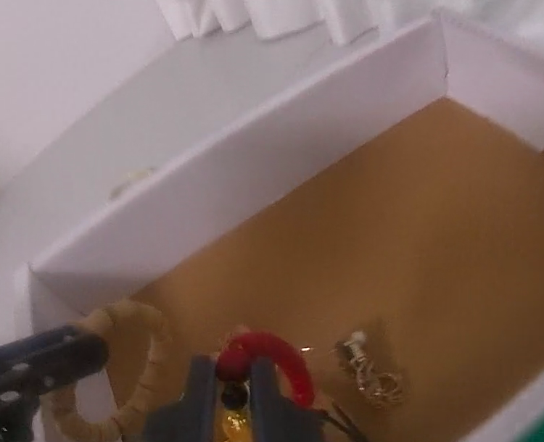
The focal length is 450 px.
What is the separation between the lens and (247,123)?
374 mm

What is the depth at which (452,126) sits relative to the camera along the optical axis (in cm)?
42.7

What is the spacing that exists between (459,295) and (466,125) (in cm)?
19.7

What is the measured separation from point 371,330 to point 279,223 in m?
0.143

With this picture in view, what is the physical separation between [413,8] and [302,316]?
1.393 feet

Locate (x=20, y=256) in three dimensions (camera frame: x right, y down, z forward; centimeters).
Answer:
(-36.3, 4.7, 57.3)

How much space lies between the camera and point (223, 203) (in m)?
0.411

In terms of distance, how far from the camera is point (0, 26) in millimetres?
648

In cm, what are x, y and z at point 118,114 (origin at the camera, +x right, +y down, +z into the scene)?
(-27.3, -19.7, 75.8)

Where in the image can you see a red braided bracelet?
[283, 359]

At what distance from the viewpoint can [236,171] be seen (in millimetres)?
396

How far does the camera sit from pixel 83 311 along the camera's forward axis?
40.1 centimetres

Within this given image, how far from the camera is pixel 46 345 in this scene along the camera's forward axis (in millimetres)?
179

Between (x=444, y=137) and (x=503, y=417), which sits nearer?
(x=503, y=417)

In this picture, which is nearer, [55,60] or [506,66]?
[506,66]

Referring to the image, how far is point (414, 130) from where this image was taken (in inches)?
17.34

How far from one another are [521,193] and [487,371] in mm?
165

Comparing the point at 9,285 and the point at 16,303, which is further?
the point at 9,285
